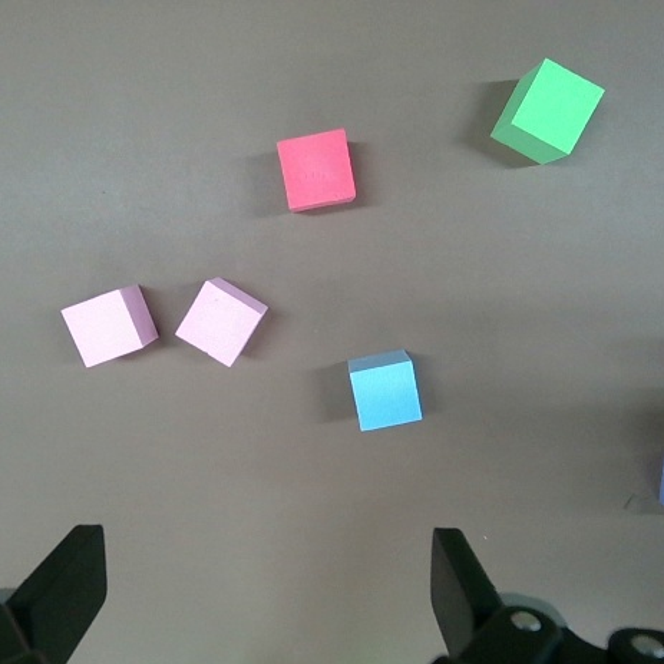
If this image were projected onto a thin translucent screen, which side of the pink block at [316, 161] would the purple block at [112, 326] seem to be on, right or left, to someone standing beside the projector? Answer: left
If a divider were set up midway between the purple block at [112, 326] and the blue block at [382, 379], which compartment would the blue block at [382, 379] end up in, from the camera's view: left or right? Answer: right
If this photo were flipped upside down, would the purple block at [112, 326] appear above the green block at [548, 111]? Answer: yes
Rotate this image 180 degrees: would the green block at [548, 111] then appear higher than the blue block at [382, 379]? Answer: no
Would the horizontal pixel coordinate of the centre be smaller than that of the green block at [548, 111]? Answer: yes
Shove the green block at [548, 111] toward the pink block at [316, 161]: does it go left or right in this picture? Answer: left
